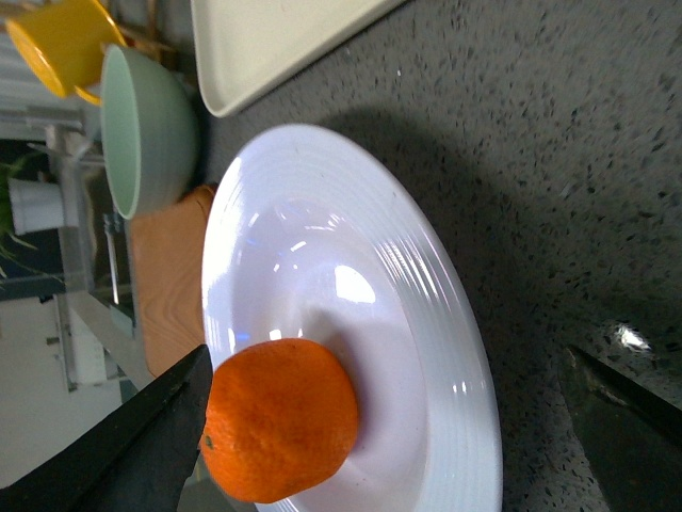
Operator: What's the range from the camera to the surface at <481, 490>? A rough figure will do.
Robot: Its depth is about 12cm.
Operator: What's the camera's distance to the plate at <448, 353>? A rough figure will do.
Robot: Close to 12cm.
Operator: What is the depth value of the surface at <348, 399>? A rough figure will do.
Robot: The surface at <348, 399> sits about 20cm away.
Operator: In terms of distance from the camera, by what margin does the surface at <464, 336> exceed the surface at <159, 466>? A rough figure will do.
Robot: 4cm behind.
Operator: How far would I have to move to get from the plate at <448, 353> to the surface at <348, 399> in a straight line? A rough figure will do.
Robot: Around 9cm, point to point.
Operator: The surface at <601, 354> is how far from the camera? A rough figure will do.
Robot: Looks like 12cm.
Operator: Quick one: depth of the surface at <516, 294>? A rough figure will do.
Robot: Estimated at 14cm.
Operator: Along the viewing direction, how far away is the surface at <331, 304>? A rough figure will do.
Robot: I'd say 21cm.
